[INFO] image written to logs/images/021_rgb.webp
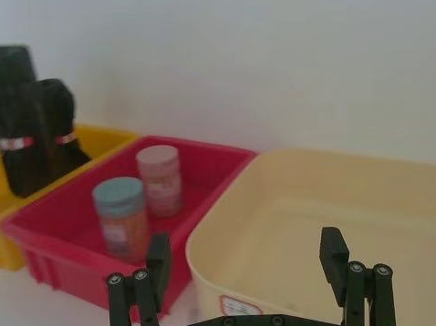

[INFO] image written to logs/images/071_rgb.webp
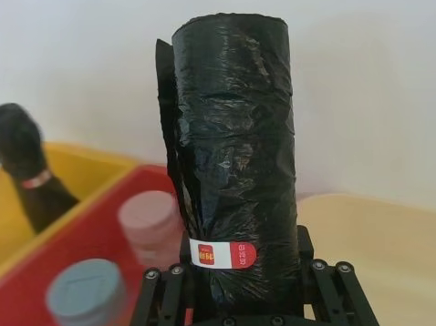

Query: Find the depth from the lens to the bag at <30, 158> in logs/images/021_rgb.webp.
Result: It's 0.389 metres away.
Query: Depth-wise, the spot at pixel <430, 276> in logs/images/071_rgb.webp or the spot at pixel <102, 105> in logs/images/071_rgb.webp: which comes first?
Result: That would be the spot at pixel <430, 276> in logs/images/071_rgb.webp.
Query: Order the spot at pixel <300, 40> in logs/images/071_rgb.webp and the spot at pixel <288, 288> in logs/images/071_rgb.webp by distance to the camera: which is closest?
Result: The closer one is the spot at pixel <288, 288> in logs/images/071_rgb.webp.
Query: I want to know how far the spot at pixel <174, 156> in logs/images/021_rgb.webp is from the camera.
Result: The spot at pixel <174, 156> in logs/images/021_rgb.webp sits about 0.431 metres away.
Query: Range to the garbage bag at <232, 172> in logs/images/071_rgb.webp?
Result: Roughly 0.124 metres.
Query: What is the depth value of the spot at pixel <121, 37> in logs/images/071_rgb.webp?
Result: The depth is 0.347 metres.
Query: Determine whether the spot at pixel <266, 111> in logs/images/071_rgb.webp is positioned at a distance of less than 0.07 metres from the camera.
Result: No.
